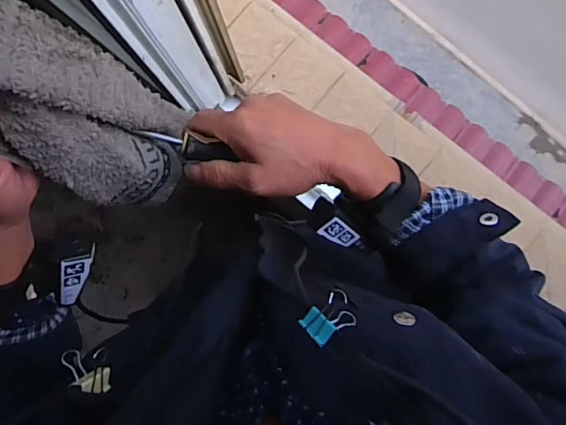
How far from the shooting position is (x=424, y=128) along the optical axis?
0.768 m

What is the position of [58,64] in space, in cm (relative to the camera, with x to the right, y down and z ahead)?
(-13.0, -8.5, 26.8)

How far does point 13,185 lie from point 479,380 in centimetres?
30.6

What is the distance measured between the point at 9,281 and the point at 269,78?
1.731 feet

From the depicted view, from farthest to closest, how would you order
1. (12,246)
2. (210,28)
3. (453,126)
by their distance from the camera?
1. (453,126)
2. (210,28)
3. (12,246)

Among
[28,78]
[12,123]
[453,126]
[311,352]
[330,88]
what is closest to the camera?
[28,78]

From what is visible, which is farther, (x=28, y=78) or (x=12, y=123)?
(x=12, y=123)

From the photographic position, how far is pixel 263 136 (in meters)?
0.361

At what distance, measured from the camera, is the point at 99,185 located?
0.357 m

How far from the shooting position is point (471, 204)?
40.2 cm

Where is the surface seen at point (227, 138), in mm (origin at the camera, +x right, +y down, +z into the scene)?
(-45, -59, 370)

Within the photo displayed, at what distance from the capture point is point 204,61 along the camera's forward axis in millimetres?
592

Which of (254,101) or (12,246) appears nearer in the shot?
(12,246)

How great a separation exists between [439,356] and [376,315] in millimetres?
54

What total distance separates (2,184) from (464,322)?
32.6cm

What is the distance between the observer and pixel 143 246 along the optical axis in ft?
4.980

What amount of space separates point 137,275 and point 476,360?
1.383m

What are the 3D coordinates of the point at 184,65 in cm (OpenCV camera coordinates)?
(-12.0, -17.8, 56.2)

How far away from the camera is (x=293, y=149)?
0.367 metres

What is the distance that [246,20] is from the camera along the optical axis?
30.21 inches

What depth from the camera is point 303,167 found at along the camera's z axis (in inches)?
14.65

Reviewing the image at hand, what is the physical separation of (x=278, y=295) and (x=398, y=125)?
1.603 ft

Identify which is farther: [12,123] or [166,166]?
[166,166]
